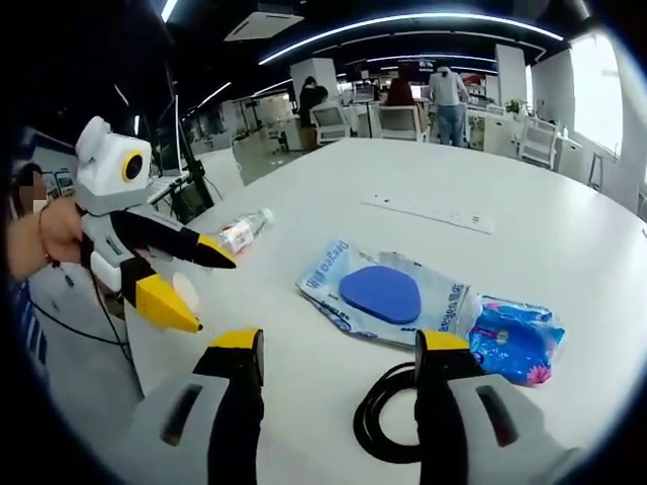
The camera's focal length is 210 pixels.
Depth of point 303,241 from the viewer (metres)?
0.388 m

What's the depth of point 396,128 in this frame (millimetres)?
1928 mm

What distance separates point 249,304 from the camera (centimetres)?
28.6 cm

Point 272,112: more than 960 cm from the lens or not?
no

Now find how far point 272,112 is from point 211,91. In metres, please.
1.746 m

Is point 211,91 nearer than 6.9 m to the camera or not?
yes

